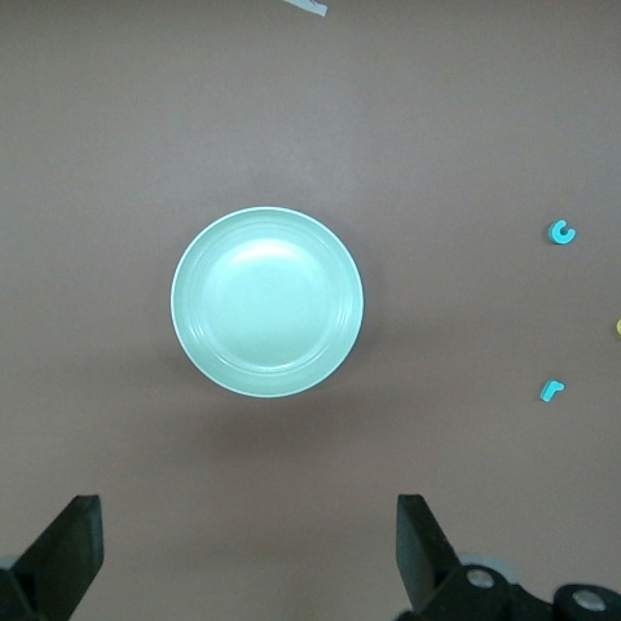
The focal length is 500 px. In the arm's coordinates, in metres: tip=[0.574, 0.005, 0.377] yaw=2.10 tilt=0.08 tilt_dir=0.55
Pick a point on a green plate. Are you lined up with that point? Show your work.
Green plate: at (268, 303)
Where the gripper would land: (272, 316)
Offset right in the image ≈ -0.003 m
Offset up in the image ≈ 0.015 m
Image right, in the arm's axes = (cos(yaw), sin(yaw)) = (cos(2.10), sin(2.10)) = (-0.505, 0.863)
Image up, in the arm's axes = (-sin(yaw), cos(yaw)) = (-0.863, -0.505)
Move = offset right · image right + offset up · image up = -0.003 · (-0.505, 0.863) + 0.015 · (-0.863, -0.505) = (-0.011, -0.010) m
Target = tip + move = (0.574, 0.005) + (-0.011, -0.010) = (0.563, -0.005) m
Length of the move = √((-0.011)² + (-0.010)²) = 0.015 m
Lined up (within 0.02 m)? 0.015 < 0.02, so yes
